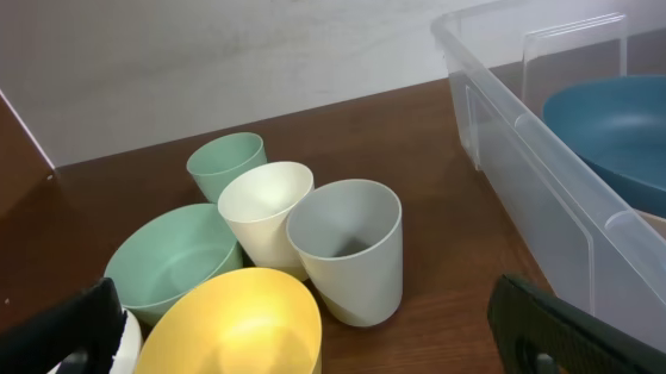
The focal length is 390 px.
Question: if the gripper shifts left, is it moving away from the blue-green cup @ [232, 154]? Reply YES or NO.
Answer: NO.

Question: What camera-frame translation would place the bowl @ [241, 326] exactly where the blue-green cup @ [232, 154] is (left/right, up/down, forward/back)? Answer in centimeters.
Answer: 3.0 left, then 13.2 up, then 11.9 forward

